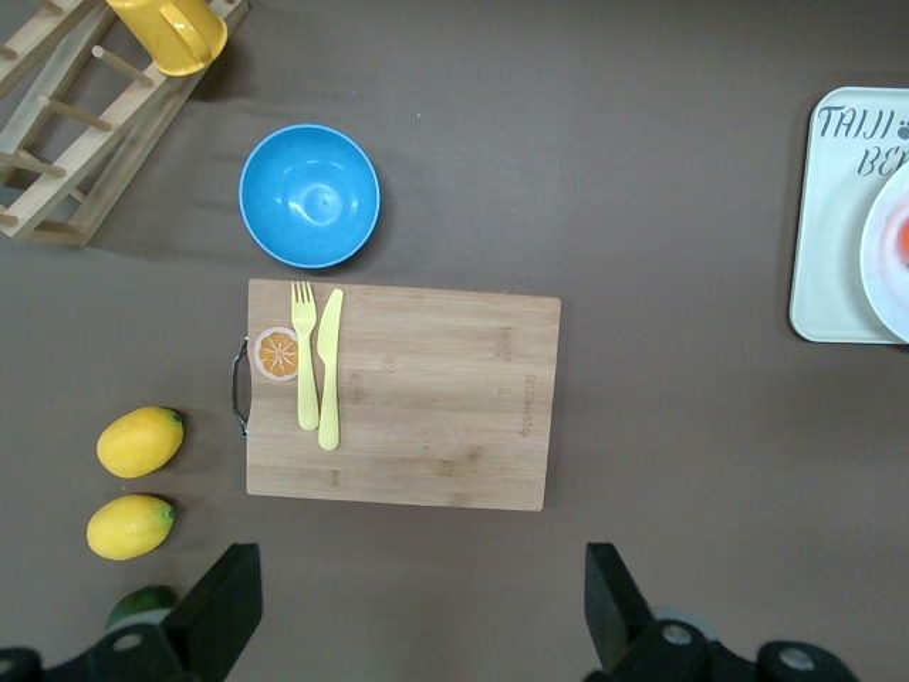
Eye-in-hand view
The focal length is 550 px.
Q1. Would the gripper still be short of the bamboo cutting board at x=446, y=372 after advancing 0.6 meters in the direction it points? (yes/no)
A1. no

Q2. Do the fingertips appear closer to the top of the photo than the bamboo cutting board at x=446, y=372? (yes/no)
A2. no

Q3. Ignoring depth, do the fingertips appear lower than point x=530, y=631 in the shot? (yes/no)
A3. no

